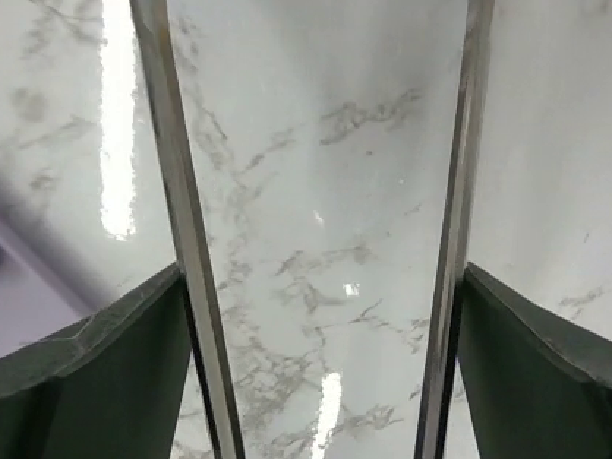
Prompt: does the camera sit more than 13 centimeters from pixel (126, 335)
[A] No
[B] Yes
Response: [A] No

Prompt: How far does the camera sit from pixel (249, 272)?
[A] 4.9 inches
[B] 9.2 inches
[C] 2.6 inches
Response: [B] 9.2 inches

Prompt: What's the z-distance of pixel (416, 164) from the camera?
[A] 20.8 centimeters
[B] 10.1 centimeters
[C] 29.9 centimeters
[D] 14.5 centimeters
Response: [A] 20.8 centimeters

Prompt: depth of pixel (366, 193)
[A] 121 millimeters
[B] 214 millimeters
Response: [B] 214 millimeters

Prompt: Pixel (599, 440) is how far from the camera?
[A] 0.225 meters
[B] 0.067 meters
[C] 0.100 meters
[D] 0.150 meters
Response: [B] 0.067 meters

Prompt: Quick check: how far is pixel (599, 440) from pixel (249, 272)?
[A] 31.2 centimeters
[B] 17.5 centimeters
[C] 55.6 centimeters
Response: [B] 17.5 centimeters

